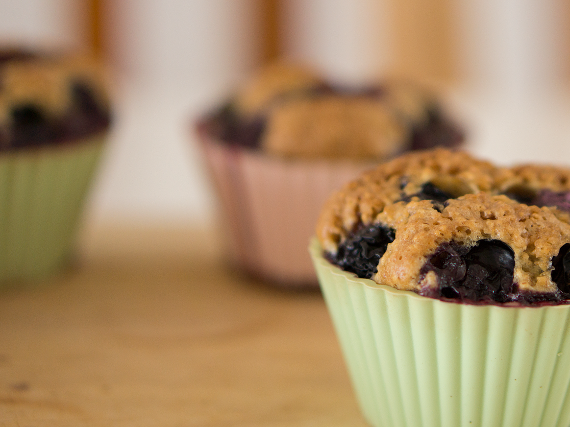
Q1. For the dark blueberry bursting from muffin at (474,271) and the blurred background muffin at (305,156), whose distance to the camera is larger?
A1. I'd go with the blurred background muffin.

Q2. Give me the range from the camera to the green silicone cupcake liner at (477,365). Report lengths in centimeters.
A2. Roughly 25.9 centimeters from the viewpoint.

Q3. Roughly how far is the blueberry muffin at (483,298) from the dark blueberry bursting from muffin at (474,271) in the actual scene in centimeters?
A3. Roughly 0.6 centimeters.

